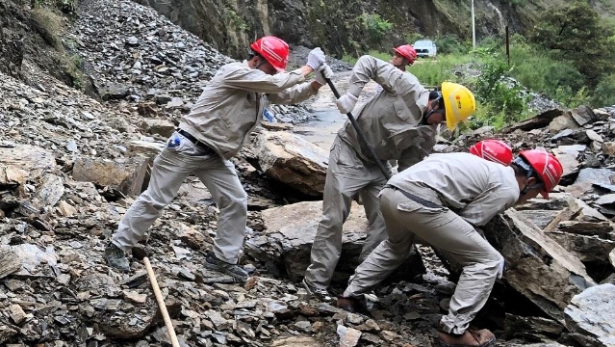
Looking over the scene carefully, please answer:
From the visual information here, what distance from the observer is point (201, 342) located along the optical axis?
374cm

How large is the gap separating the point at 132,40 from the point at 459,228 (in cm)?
1212

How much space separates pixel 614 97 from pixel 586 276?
20.8m

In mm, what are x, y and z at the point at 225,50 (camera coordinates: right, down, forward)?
(-2753, -4129, 21688)

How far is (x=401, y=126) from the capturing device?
488 centimetres

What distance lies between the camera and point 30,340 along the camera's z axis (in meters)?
3.30

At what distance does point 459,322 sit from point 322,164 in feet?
10.2

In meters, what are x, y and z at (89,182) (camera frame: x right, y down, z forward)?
(-2.00, 0.08, 5.91)

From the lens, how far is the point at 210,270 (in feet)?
16.1

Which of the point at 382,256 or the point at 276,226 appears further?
the point at 276,226

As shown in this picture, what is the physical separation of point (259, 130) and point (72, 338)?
7015 mm

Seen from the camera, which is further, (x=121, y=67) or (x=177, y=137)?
(x=121, y=67)

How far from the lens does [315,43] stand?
107 feet

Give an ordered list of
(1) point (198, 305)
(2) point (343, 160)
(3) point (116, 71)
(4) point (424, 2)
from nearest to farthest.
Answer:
(1) point (198, 305)
(2) point (343, 160)
(3) point (116, 71)
(4) point (424, 2)

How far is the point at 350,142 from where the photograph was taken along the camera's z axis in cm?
503

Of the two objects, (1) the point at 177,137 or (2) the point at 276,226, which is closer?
(1) the point at 177,137

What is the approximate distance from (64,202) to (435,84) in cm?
1960

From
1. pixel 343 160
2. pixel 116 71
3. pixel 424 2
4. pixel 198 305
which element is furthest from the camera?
pixel 424 2

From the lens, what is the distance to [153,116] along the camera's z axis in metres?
10.7

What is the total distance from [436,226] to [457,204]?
0.68 ft

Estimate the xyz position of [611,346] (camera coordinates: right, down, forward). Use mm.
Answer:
(1680, 954, 3561)

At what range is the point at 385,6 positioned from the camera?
41.4m

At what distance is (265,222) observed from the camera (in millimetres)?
6039
